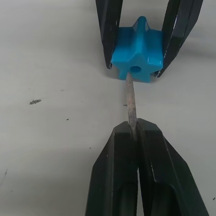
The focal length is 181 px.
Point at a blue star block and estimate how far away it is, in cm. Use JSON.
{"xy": [136, 50], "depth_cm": 10.1}
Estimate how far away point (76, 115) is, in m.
0.112
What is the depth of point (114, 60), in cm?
10.7
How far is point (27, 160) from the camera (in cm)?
10.0
